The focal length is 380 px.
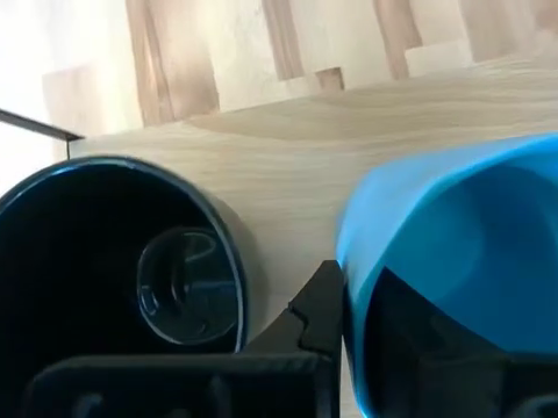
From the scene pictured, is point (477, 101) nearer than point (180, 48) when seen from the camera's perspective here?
Yes

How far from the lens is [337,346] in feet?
0.200

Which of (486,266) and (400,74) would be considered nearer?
(486,266)

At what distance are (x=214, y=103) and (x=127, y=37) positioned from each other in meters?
0.087

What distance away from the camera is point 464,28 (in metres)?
0.242

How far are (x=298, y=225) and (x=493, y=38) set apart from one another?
0.183 meters

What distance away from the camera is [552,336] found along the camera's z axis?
4.27 inches

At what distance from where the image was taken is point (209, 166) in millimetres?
224

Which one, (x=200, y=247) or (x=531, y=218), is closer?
(x=531, y=218)

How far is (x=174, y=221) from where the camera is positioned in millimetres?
212

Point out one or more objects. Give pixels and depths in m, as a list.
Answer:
- round black cup (104,289): 0.200 m

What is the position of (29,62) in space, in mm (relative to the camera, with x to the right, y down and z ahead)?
(-189, -112, 306)

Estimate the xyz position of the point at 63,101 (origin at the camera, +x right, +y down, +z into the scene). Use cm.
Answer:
(-16.1, -8.1, 29.8)

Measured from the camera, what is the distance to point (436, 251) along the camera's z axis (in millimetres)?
134

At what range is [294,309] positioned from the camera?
0.244ft

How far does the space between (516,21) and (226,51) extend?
0.200 meters

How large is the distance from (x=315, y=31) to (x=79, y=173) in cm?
19.0

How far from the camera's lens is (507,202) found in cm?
12.0
